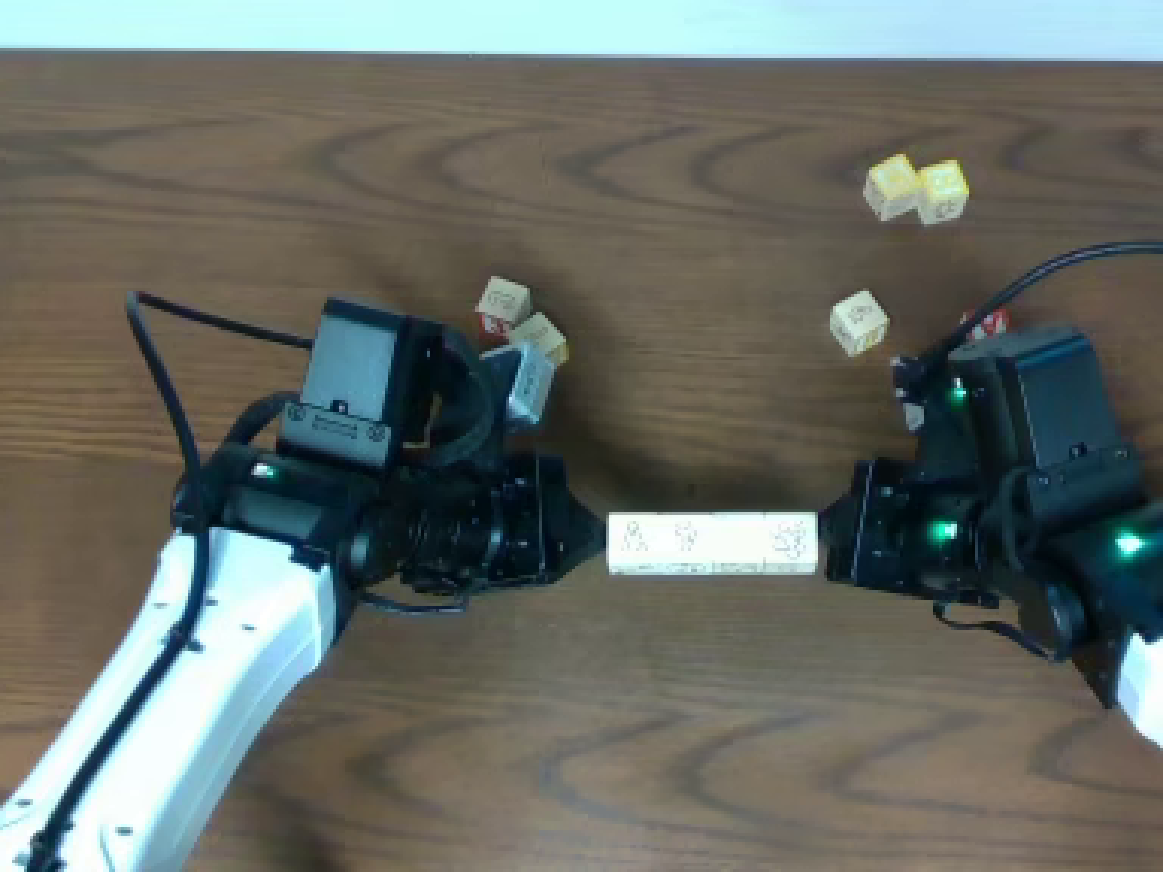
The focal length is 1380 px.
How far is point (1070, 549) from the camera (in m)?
0.55
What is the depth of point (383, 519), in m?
0.58
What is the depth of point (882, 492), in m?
0.69
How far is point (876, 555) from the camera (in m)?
0.69
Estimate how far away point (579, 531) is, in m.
0.78
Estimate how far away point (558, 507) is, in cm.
76.0
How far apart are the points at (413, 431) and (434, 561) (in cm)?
7.0
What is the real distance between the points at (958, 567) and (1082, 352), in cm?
12.8
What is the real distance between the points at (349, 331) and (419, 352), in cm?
3.7
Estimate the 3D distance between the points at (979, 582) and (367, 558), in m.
0.29
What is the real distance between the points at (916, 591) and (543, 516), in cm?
19.4
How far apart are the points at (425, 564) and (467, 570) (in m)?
0.03
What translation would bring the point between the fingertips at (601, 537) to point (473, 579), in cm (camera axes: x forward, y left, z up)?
-7.6, 6.4, -2.2
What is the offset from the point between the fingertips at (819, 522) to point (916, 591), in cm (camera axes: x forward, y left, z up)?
-8.9, -3.8, -3.7
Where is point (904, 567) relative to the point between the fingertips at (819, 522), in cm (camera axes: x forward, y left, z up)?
-9.6, -3.0, -2.5
